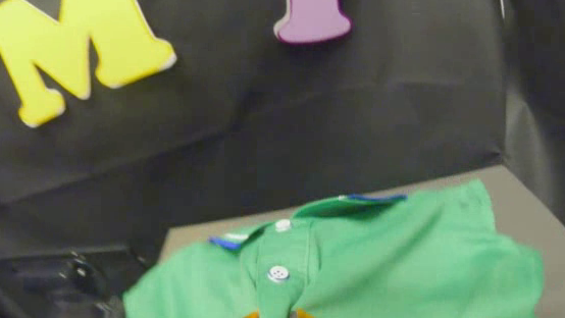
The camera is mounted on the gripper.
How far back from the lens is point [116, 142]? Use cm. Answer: 63.7 centimetres
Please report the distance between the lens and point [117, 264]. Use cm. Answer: 37.3 centimetres
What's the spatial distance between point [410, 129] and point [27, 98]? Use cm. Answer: 79.3 centimetres
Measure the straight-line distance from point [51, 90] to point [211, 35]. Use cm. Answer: 34.1 centimetres
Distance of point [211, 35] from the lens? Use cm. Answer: 55.6 centimetres
